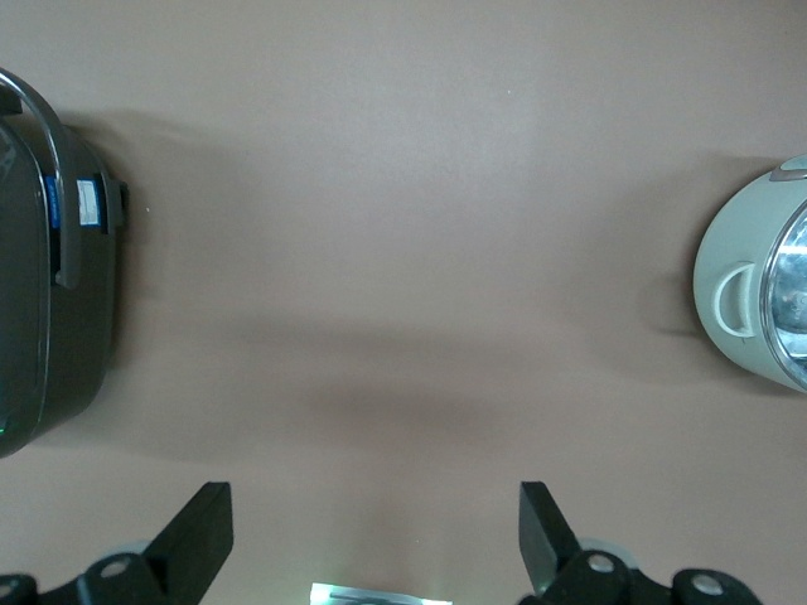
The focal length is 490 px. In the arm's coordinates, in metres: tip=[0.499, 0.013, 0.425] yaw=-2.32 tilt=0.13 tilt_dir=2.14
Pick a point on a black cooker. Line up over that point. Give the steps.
Black cooker: at (51, 279)
Spot straight below the gripper: (410, 283)
Gap right in the picture ≈ -0.327 m
Gap up in the picture ≈ 0.034 m
Picture right, in the arm's axes = (cos(yaw), sin(yaw)) = (cos(-2.32), sin(-2.32)) = (-0.681, -0.732)
Picture up, in the arm's axes = (-sin(yaw), cos(yaw)) = (0.732, -0.681)
Move = gap right × picture right + gap up × picture up = -0.327 × (-0.681, -0.732) + 0.034 × (0.732, -0.681) = (0.248, 0.216) m
Target = tip + move = (0.499, 0.013) + (0.248, 0.216) = (0.747, 0.229) m
Length of the move = √(0.248² + 0.216²) = 0.329 m
Lined up already (within 0.02 m)? 0.329 ≥ 0.02, so no
